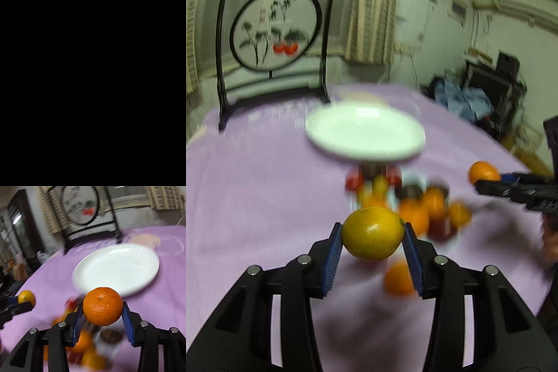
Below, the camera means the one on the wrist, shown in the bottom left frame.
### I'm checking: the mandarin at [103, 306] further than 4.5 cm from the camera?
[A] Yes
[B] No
A

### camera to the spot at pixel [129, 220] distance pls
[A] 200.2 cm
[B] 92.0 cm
B

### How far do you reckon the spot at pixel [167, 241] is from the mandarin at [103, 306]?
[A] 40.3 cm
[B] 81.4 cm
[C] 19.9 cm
A

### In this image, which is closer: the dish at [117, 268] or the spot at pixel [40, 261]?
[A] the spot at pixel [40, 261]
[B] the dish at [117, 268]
B

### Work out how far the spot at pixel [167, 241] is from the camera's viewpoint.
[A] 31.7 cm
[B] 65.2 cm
A

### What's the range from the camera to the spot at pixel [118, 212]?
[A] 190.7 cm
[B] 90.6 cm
B

